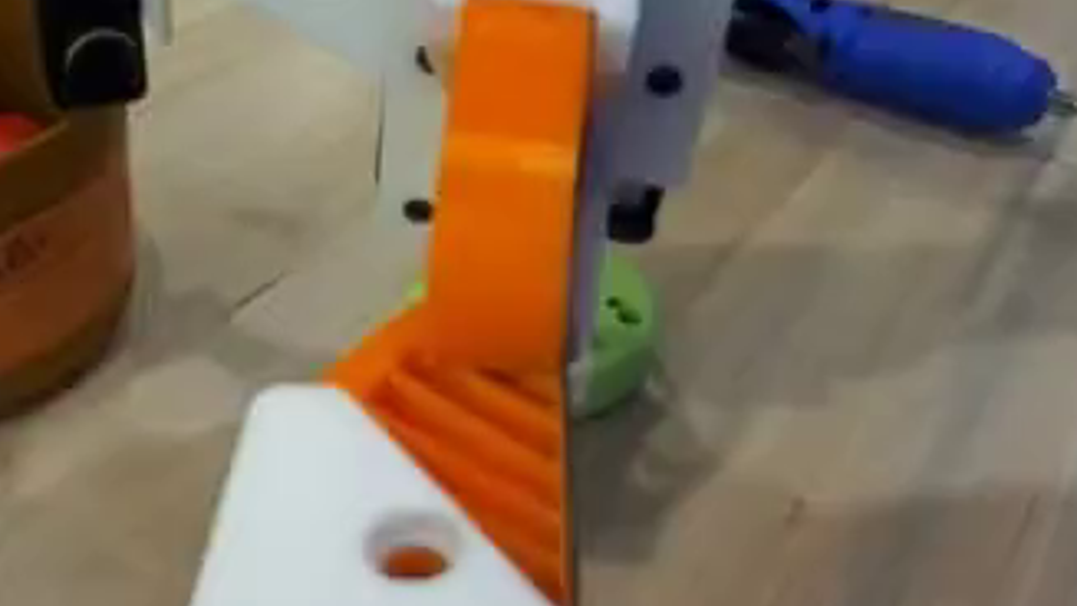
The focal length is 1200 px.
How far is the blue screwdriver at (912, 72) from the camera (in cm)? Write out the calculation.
Physical size ~ 4.6 cm
Opposite edges: (902, 113), (926, 17)
Apparent size = sqrt((926 - 902)**2 + (113 - 17)**2) = 99 px
Depth = focal length * physical size / apparent size = 1200 * 4.6 / 99 = 55.8 cm
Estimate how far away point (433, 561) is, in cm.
13.5
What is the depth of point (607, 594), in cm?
35.0
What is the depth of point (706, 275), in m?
0.476
